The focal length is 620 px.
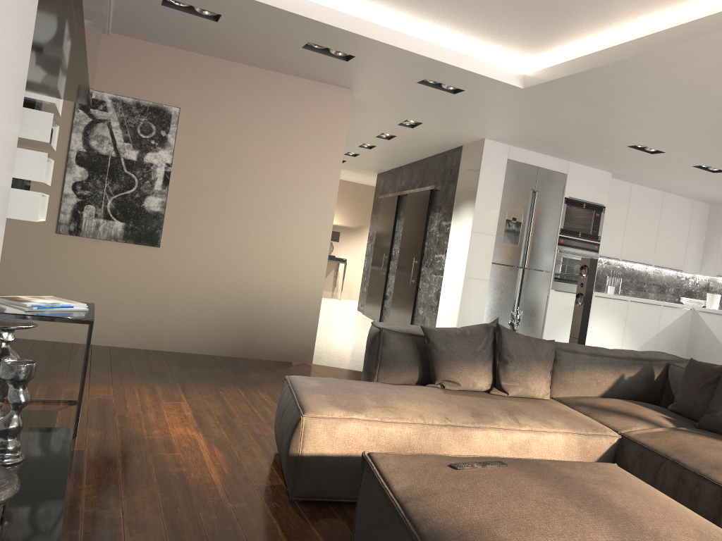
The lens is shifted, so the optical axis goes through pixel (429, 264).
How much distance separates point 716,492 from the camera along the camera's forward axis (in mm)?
2419

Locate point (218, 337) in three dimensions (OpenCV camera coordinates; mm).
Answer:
(-1808, 626, 5331)

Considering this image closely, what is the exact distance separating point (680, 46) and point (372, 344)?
2.43m

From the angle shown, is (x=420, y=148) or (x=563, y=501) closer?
(x=563, y=501)

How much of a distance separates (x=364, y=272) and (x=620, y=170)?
523 centimetres

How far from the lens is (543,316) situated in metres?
7.38

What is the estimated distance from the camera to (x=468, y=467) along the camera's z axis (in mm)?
2027

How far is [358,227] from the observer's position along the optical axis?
524 inches

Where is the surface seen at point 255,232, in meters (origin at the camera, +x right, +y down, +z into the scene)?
(-1.51, -0.27, 5.38)

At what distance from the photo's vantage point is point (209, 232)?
5.26 meters

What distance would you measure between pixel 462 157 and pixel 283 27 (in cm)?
343

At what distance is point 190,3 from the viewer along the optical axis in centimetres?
402

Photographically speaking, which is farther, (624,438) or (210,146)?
(210,146)

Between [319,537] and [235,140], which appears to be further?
[235,140]

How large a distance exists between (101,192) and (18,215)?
236 cm

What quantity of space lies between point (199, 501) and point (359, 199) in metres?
11.1

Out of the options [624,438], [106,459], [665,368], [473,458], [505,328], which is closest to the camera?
[473,458]

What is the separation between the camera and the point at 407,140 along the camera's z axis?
24.9 ft

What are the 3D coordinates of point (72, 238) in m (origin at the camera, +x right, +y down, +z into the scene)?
(-2.84, -0.21, 4.93)

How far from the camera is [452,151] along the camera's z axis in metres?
7.69

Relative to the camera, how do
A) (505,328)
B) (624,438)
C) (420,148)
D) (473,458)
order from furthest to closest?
(420,148) > (505,328) > (624,438) > (473,458)

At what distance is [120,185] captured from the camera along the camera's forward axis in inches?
197

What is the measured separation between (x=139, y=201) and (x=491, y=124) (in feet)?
10.7
